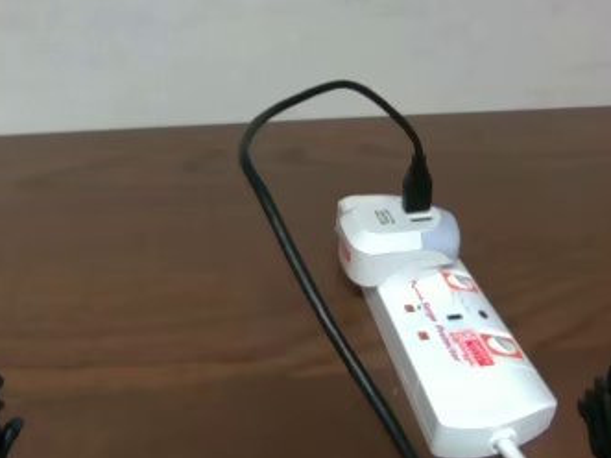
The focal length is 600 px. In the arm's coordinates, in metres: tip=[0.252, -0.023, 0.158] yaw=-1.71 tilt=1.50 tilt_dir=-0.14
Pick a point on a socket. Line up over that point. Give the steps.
Socket: at (462, 348)
Where the gripper would land: below the picture
Gap right in the picture ≈ 0.092 m
Gap up in the picture ≈ 0.169 m
Picture right, in the arm's axes = (cos(yaw), sin(yaw)) = (cos(-1.71), sin(-1.71)) = (-0.139, -0.990)
Picture up, in the arm's axes = (-sin(yaw), cos(yaw)) = (0.990, -0.139)
Move = gap right * picture right + gap up * picture up = 0.092 * (-0.139, -0.990) + 0.169 * (0.990, -0.139) = (0.155, -0.115) m
New position = tip + move = (0.252, -0.023) + (0.155, -0.115) = (0.407, -0.138) m
Distance to move = sqrt(0.155^2 + (-0.115)^2) = 0.193 m
Lined up to begin with (within 0.02 m)? 0.193 >= 0.02, so no
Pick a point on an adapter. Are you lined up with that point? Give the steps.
Adapter: at (395, 226)
Where the gripper would land: below the picture
Gap right in the picture ≈ 0.069 m
Gap up in the picture ≈ 0.254 m
Picture right, in the arm's axes = (cos(yaw), sin(yaw)) = (cos(-1.71), sin(-1.71)) = (-0.139, -0.990)
Picture up, in the arm's axes = (-sin(yaw), cos(yaw)) = (0.990, -0.139)
Move = gap right * picture right + gap up * picture up = 0.069 * (-0.139, -0.990) + 0.254 * (0.990, -0.139) = (0.242, -0.104) m
New position = tip + move = (0.252, -0.023) + (0.242, -0.104) = (0.494, -0.127) m
Distance to move = sqrt(0.242^2 + (-0.104)^2) = 0.263 m
Lined up (within 0.02 m)? 0.263 >= 0.02, so no
